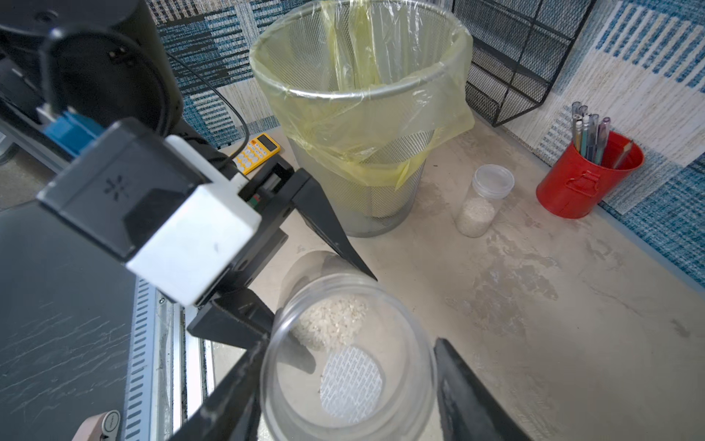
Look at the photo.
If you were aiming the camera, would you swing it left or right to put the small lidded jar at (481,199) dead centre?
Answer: Right
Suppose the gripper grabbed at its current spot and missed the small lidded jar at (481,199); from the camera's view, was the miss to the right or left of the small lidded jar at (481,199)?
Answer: Left
